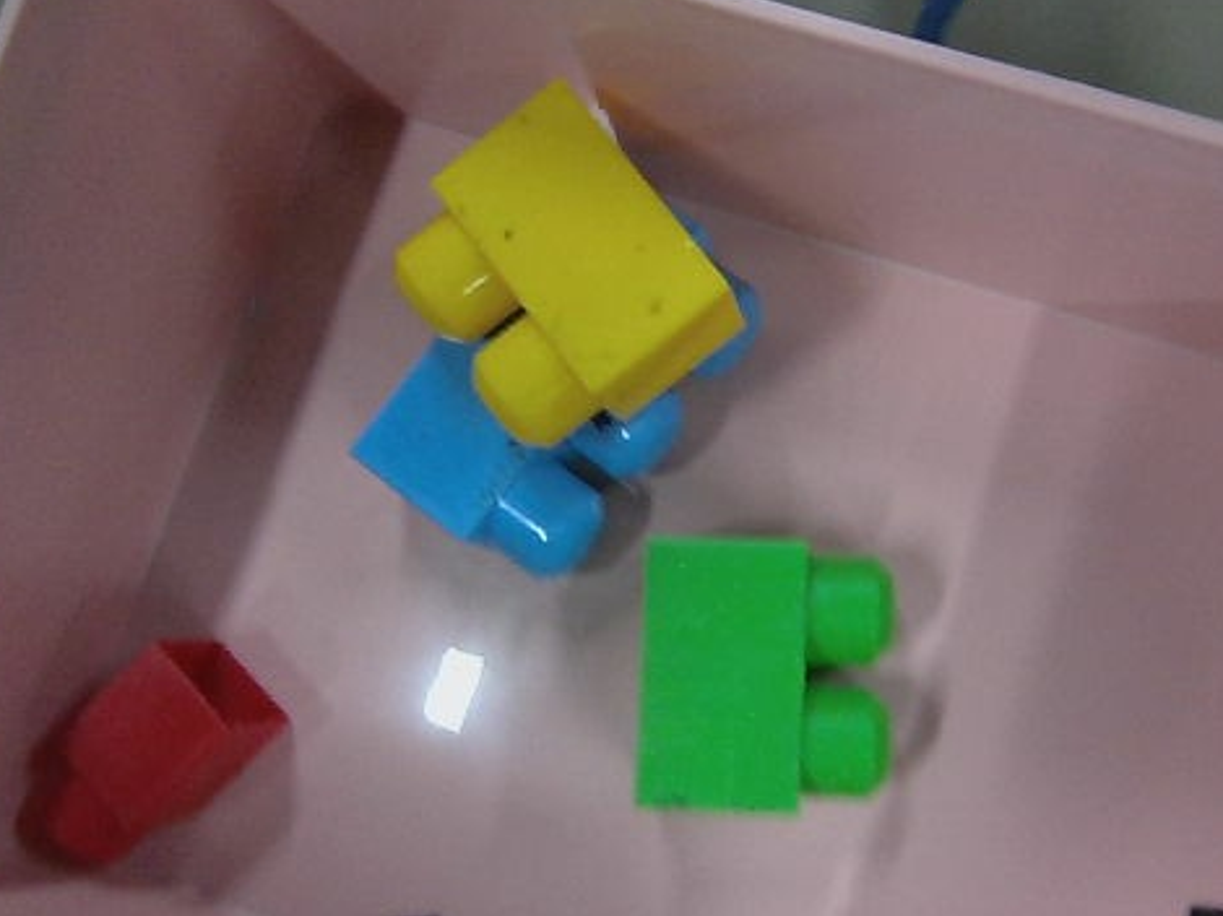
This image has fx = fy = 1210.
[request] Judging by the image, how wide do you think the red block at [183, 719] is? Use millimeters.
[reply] roughly 39 millimeters
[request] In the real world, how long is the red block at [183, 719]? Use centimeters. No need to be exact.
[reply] I'd put the red block at [183, 719] at 7 centimeters.
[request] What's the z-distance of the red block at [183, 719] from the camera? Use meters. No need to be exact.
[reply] 0.30 meters.
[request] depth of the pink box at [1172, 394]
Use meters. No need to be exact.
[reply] Maybe 0.30 meters.
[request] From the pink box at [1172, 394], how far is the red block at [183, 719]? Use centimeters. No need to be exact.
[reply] Around 26 centimeters.
